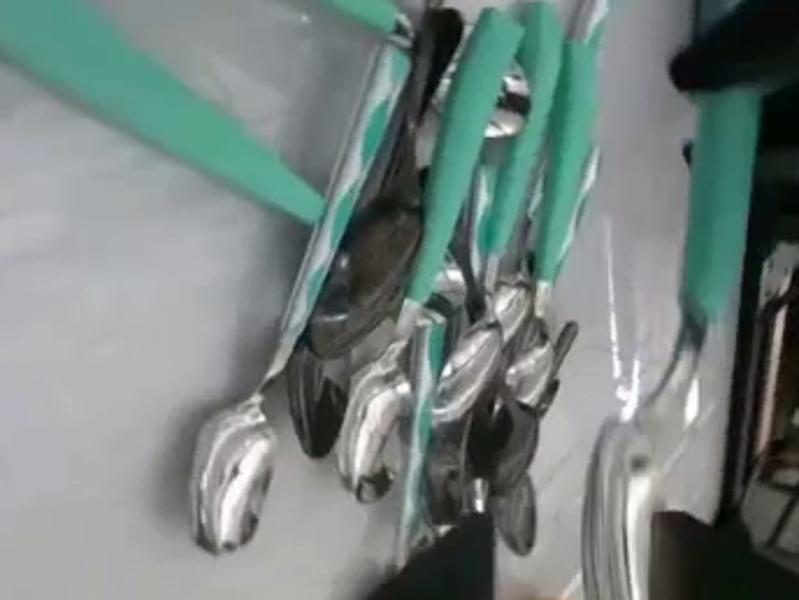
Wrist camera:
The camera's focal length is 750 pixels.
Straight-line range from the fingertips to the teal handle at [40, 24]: 16.4 centimetres.
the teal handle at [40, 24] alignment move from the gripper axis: Left: 11.4 centimetres / up: 7.8 centimetres.
